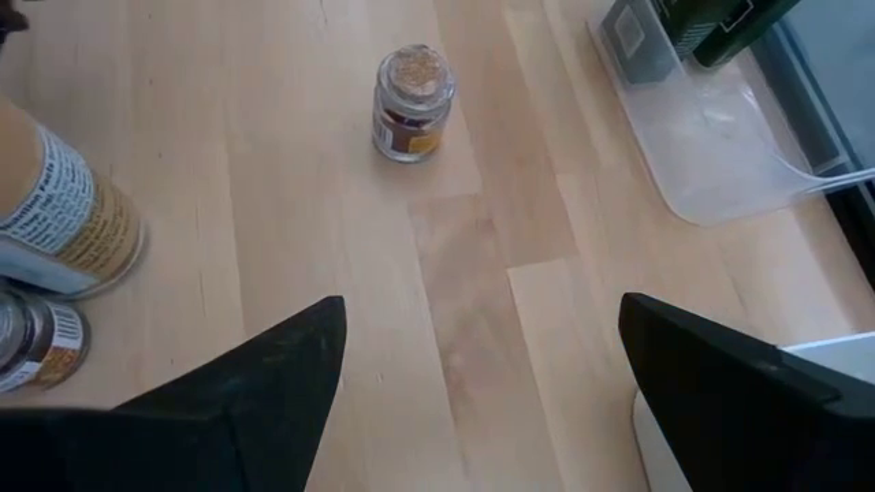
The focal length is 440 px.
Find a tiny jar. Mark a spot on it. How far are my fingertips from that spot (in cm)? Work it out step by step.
Where the fingertips would meet: pixel (479, 321), depth ≈ 10.9 cm
Tiny jar: pixel (414, 89), depth ≈ 21.0 cm
Ahead = object depth - fingertip depth = 21.0 - 10.9 = 10.1 cm
Right of the fingertips ≈ -2.1 cm
Down from the fingertips ≈ -9.3 cm
Straight-line distance = √(ahead² + right² + down²) = √(10.1² + (-2.1)² + (-9.3)²) = 13.9 cm
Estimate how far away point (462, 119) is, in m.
0.278
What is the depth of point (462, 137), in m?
0.274
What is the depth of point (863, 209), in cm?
29.0
